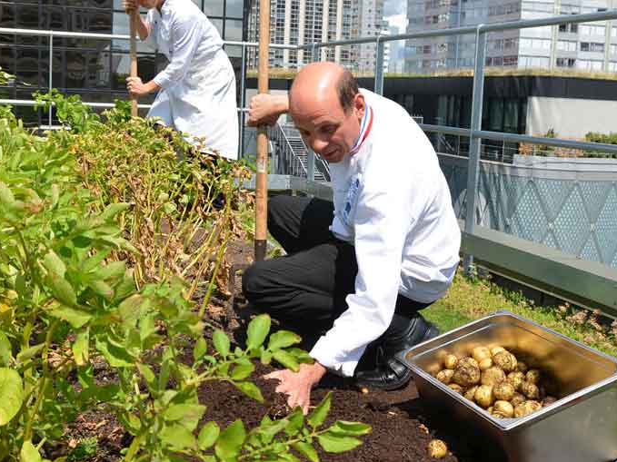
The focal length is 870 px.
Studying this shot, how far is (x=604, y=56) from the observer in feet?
34.3

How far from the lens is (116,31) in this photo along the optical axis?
19.2 metres

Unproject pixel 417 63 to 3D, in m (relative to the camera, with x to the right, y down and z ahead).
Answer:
(1.08, -1.66, 8.70)

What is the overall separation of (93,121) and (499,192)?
8.95 ft

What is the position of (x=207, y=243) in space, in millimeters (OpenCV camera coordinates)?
(-471, 59, 4067)

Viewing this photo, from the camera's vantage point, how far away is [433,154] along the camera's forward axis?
345cm

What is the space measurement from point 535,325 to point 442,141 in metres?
3.65

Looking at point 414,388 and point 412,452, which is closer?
point 412,452

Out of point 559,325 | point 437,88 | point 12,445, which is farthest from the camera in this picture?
point 437,88

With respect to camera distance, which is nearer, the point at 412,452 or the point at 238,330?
the point at 412,452

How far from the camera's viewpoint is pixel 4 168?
2.21 meters

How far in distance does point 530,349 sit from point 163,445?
6.93 feet

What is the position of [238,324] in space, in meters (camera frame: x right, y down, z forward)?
(-0.33, 0.44, 4.13)

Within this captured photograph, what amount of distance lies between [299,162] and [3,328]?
26.5 feet

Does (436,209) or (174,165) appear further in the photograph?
(174,165)

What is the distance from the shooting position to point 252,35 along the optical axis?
1033 inches

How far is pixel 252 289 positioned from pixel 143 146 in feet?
3.24

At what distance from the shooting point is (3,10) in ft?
64.1

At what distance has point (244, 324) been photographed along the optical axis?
4.15 m

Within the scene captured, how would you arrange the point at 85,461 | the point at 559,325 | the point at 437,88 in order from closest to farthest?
the point at 85,461 < the point at 559,325 < the point at 437,88

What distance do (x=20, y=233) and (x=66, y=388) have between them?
463 millimetres

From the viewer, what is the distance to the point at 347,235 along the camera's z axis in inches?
141

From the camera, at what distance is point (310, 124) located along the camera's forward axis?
9.80ft
